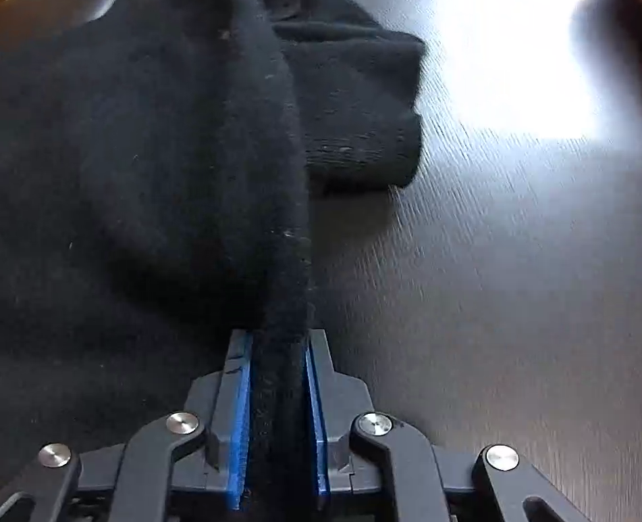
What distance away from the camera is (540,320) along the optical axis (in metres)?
0.13

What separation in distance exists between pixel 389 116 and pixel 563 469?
0.14m

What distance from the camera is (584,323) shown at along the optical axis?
0.13 meters

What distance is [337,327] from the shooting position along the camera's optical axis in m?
0.14

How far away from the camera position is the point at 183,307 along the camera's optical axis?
0.14m

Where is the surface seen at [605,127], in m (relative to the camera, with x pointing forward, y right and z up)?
(0.158, 0.140, 0.060)

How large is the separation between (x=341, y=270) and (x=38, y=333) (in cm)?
12.1

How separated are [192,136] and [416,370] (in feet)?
0.39

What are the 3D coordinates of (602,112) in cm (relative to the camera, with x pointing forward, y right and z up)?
(16.2, 14.3, 6.9)

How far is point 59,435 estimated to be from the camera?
120mm

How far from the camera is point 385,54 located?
16.7 centimetres

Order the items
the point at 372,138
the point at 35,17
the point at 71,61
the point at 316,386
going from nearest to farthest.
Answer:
the point at 316,386 → the point at 372,138 → the point at 71,61 → the point at 35,17

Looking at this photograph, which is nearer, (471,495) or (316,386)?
(471,495)

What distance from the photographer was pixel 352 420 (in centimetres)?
8.2

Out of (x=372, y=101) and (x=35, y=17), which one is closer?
(x=372, y=101)

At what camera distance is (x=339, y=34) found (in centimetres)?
17.9

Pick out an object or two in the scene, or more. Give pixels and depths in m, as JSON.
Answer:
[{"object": "table", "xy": [549, 234], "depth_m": 0.143}, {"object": "sweater", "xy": [43, 180], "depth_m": 0.156}]

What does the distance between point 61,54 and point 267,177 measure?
202 millimetres
